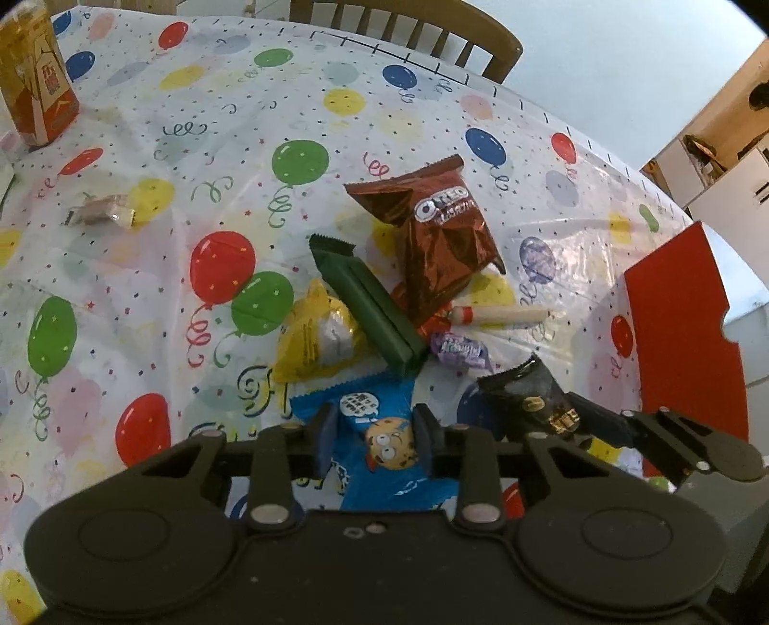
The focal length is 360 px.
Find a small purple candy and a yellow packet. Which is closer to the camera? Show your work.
Small purple candy: pixel (459, 348), depth ≈ 20.2 cm
Yellow packet: pixel (317, 336), depth ≈ 15.9 cm
Comparison: 15.9 < 20.2
Answer: yellow packet
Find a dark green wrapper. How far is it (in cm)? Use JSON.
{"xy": [365, 298], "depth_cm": 17.3}
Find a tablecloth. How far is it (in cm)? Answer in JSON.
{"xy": [144, 288], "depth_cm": 17.5}
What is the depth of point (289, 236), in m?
0.212
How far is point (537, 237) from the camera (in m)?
0.269
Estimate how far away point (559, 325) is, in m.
0.243
